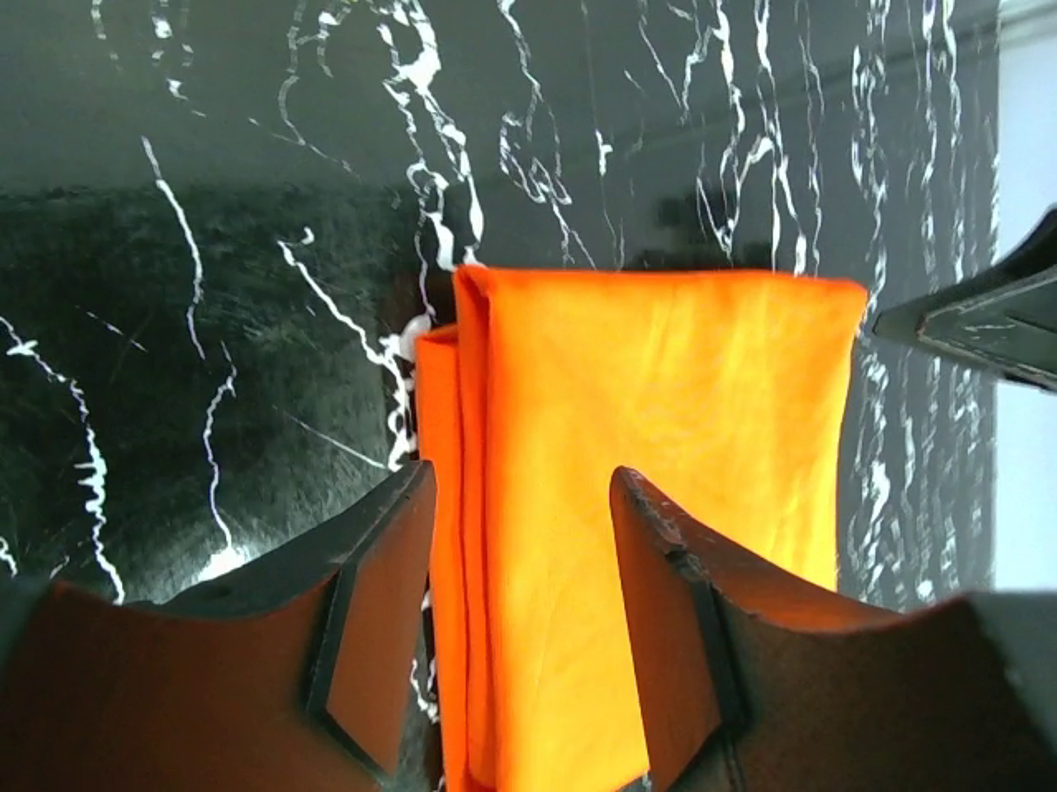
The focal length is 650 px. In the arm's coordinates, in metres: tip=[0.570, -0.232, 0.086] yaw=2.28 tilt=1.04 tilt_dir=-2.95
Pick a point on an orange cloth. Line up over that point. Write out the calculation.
Orange cloth: pixel (702, 380)
Where the gripper would land: (385, 458)
Error right in the image ≈ 0.123 m
Error up in the image ≈ 0.026 m
Image right, in the arm's axes = (cos(yaw), sin(yaw)) = (cos(2.28), sin(2.28)) = (-0.651, 0.759)
Image up, in the arm's axes = (-sin(yaw), cos(yaw)) = (-0.759, -0.651)
Move = error right * image right + error up * image up = 0.123 * (-0.651, 0.759) + 0.026 * (-0.759, -0.651) = (-0.100, 0.076) m
Goal = tip + move = (0.570, -0.232) + (-0.100, 0.076) = (0.470, -0.156) m
Length of the move = sqrt((-0.100)^2 + 0.076^2) = 0.126 m
Already lined up (within 0.02 m)? 0.126 >= 0.02, so no
